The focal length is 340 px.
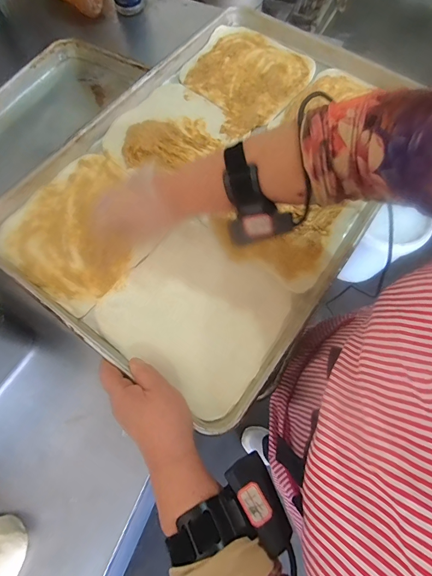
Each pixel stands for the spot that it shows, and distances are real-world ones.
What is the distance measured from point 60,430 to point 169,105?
510 mm

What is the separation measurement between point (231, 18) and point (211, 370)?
0.617 metres

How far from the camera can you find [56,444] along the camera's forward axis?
1.546 ft

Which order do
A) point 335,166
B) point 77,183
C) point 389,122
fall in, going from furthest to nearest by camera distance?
1. point 77,183
2. point 335,166
3. point 389,122

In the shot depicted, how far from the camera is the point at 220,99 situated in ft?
1.740

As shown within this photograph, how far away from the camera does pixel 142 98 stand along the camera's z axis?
0.513 meters

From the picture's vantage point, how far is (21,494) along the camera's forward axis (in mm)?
463

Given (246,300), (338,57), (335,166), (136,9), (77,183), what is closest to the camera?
(335,166)

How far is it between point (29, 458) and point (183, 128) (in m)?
0.516

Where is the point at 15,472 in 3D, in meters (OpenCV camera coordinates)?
(-0.269, 0.245, 0.466)

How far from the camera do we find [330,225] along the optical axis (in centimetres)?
45.9

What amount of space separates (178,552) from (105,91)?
2.163 ft

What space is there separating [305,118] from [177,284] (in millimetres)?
229

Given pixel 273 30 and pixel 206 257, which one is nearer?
pixel 206 257

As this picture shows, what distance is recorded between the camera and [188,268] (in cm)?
42.1

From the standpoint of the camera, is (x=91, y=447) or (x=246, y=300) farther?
(x=91, y=447)

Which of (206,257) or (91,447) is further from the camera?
(91,447)

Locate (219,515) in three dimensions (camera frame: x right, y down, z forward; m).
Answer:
(0.003, 0.189, 0.298)

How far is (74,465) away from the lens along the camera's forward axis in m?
0.467

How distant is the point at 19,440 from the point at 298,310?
16.31 inches

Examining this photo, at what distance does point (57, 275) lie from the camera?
42.1 centimetres

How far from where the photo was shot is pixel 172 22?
81.4cm

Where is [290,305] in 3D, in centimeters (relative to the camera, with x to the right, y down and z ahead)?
(9.0, 2.0, 41.9)
